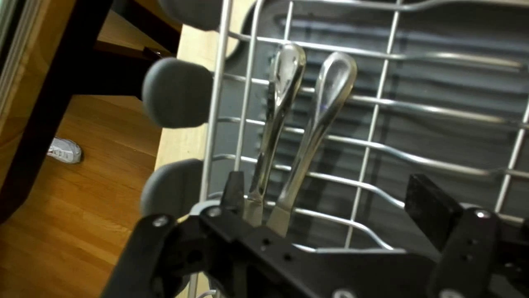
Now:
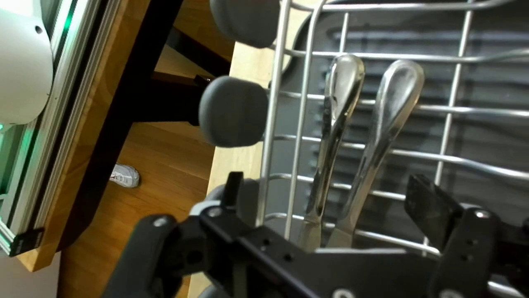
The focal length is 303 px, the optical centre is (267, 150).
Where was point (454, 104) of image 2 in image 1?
[381, 96]
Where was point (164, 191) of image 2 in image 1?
[110, 167]
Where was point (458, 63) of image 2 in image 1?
[386, 59]
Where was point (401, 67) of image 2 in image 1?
[338, 59]
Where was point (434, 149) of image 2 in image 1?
[364, 136]
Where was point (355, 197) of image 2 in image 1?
[294, 178]
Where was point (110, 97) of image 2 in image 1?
[46, 67]
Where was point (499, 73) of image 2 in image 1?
[419, 71]
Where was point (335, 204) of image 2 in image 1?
[276, 184]
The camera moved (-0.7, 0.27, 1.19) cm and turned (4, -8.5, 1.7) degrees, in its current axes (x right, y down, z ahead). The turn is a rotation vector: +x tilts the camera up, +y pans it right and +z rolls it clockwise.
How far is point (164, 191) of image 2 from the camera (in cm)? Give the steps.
In image 1: (110, 167)
Lens distortion: small
Without the rotation = (110, 167) rotated by (-4, 8.5, -1.7) degrees = (163, 190)
Parallax in x = 163 - 164 = -1 px, too small to triangulate
Estimated depth ≈ 154.1 cm
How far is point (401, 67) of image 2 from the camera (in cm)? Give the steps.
In image 1: (338, 59)
Lens distortion: small
Without the rotation = (338, 59) rotated by (-4, 8.5, -1.7) degrees = (383, 75)
Parallax in x = 383 - 401 = -18 px
Pixels from centre = 383 - 267 = 116 px
Depth = (focal length × move right - pixels from centre × move ahead) / parallax = (303 × (-0.7) - 116 × 1.19) / (-18) = (-212.1 - 138.04) / (-18) = -350.14 / (-18) = 19.5 cm
